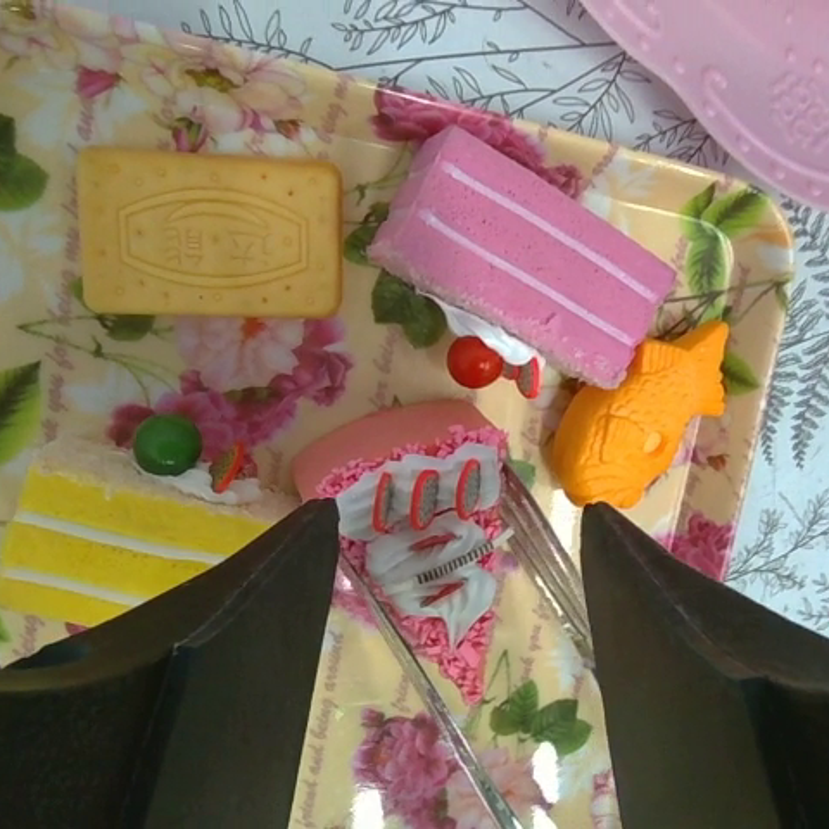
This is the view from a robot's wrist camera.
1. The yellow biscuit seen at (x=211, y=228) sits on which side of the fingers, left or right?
Left
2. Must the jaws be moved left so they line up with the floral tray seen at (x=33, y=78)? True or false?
True
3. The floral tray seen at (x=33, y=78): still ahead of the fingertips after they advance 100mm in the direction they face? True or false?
False
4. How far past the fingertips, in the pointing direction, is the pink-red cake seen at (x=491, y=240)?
~6cm
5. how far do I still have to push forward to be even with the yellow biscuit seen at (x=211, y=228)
~6cm
